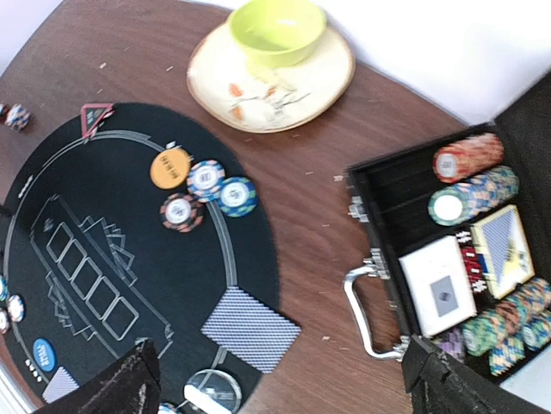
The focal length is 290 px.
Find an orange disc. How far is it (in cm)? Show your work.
Pixel: (170, 166)
Edge pixels: (160, 187), (180, 148)
Size in pixels = sqrt((180 - 160)**2 + (187 - 148)**2) = 44 px
Physical size ~ 5.1 cm
Distance = focal length * physical size / size in pixels = 290 * 5.1 / 44 = 33.6 cm
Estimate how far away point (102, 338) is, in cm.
29.0
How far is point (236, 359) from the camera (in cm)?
27.9
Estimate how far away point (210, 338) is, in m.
0.285
